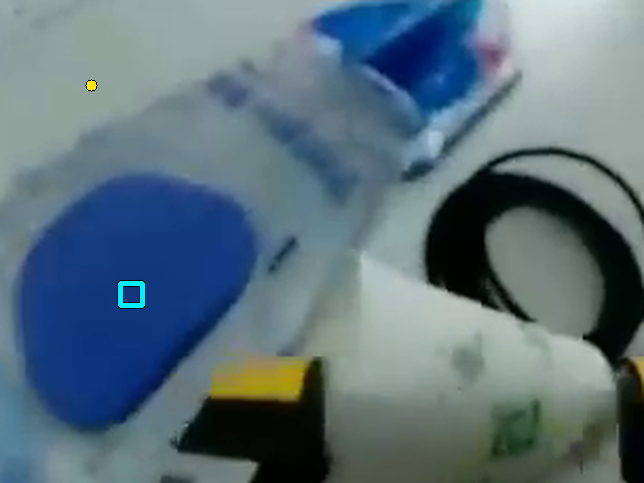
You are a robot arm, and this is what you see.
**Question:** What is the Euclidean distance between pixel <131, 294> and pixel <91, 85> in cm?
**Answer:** 12.3

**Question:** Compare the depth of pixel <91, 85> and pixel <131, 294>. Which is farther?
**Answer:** pixel <91, 85>

